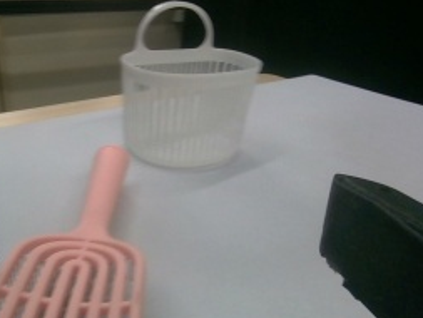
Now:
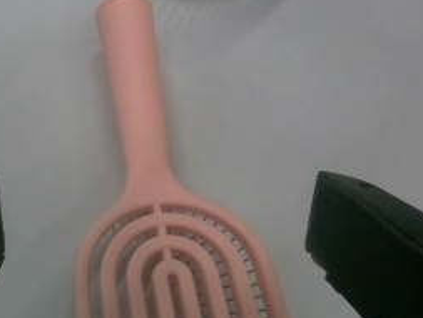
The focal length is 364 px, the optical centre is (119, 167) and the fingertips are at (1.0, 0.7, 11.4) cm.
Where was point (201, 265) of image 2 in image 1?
[99, 266]
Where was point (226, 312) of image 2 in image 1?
[102, 289]
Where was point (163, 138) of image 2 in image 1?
[110, 214]
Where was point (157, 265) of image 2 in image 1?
[70, 260]
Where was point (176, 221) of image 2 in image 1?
[95, 247]
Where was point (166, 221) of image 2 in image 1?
[89, 246]
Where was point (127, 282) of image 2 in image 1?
[45, 263]
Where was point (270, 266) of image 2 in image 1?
[143, 270]
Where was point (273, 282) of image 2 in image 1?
[141, 279]
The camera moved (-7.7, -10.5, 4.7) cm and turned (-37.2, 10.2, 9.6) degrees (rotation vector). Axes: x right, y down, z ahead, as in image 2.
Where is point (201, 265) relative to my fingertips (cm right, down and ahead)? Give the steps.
Match in image 1: (99, 266)
Lens distortion: small
Without the rotation = (99, 266) rotated by (37.2, -10.2, -9.6) degrees = (25, 28)
Disparity in y = 28 - 265 = -237 px
Pixels from centre = 28 - 167 = -139 px
Depth = (focal length * move down - pixels from centre * move ahead) / disparity = (364 * (-10.5) - (-139) * 4.7) / (-237) = (-3822 - (-653.3)) / (-237) = -3168.7 / (-237) = 13.4 cm
Right of the camera = (x - centre x) * depth / focal length = (201 - 119) * 13.4 / 364 = 3.0 cm
Down from the camera = (y - centre y) * depth / focal length = (265 - 167) * 13.4 / 364 = 3.6 cm
From the fingertips = (right, down, depth) - fingertips = (3.0, 3.6, 13.4) - (1.0, 0.7, 11.4) = (2.0, 2.9, 2.0) cm
Between the fingers? no
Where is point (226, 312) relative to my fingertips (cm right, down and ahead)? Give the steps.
Match in image 1: (102, 289)
Lens distortion: small
Without the rotation = (102, 289) rotated by (37.2, -10.2, -9.6) degrees = (34, 52)
Disparity in y = 52 - 312 = -260 px
Pixels from centre = 52 - 167 = -115 px
Depth = (focal length * move down - pixels from centre * move ahead) / disparity = (364 * (-10.5) - (-115) * 4.7) / (-260) = (-3822 - (-540.5)) / (-260) = -3281.5 / (-260) = 12.6 cm
Right of the camera = (x - centre x) * depth / focal length = (226 - 119) * 12.6 / 364 = 3.7 cm
Down from the camera = (y - centre y) * depth / focal length = (312 - 167) * 12.6 / 364 = 5.0 cm
From the fingertips = (right, down, depth) - fingertips = (3.7, 5.0, 12.6) - (1.0, 0.7, 11.4) = (2.7, 4.3, 1.2) cm
Between the fingers? no
